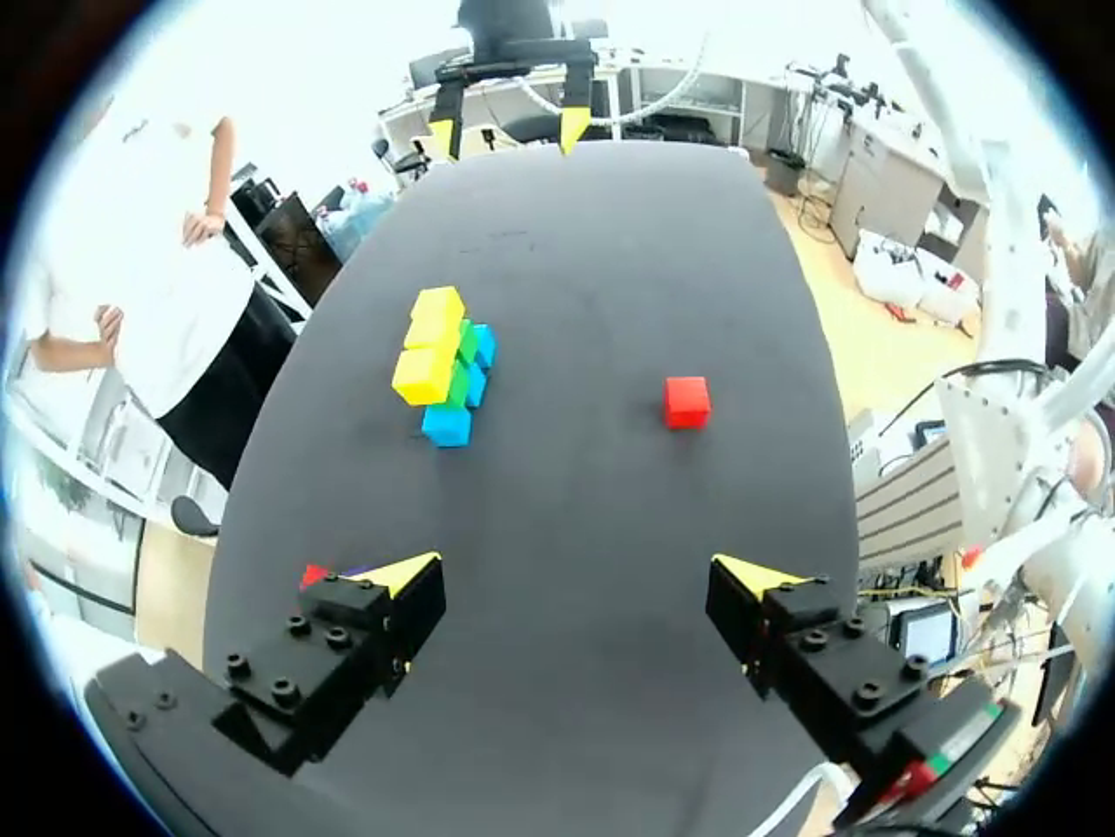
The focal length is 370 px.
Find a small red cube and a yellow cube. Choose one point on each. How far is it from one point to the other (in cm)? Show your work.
Small red cube: pixel (687, 400), depth ≈ 26.7 cm
Yellow cube: pixel (424, 370), depth ≈ 23.6 cm
Difference in the image plane ≈ 18.9 cm
Depth difference = 26.7 - 23.6 = 3.1 cm
Straight-line distance = √(difference in the image plane² + depth difference²) = √(18.9² + 3.1²) = 19.2 cm
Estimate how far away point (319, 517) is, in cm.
28.6
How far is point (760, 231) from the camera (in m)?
0.402
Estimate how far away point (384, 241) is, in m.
0.498
